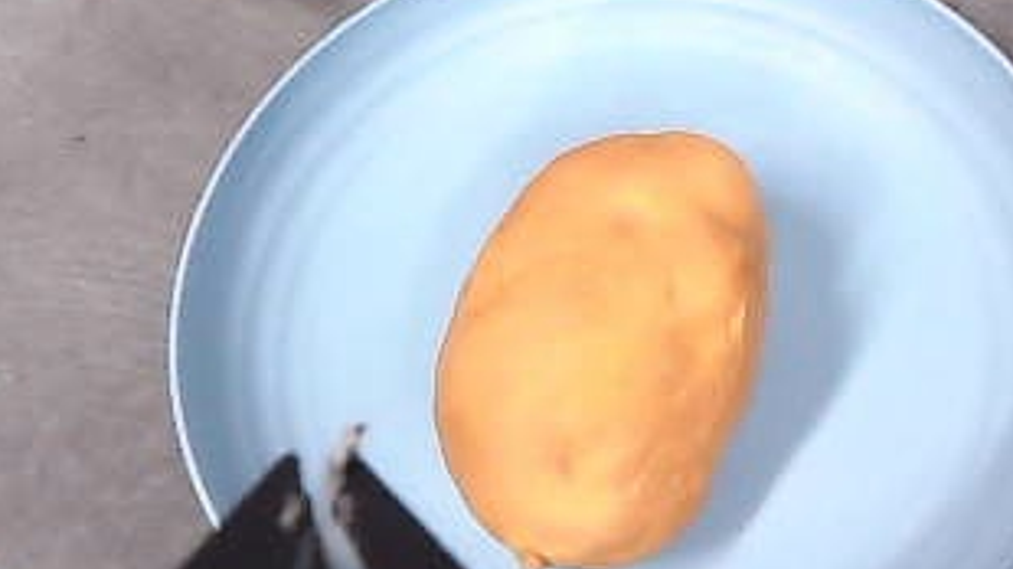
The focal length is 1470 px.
Would a person carrying the plate at (906, 459) over to the orange-brown oval potato have to move it toward the right or the left side of the photo? Left.
Does the orange-brown oval potato come in wider than 30 millimeters? Yep.
Image-space vertical direction of the plate at (906, 459) relative to the orange-brown oval potato: up or down? Down.
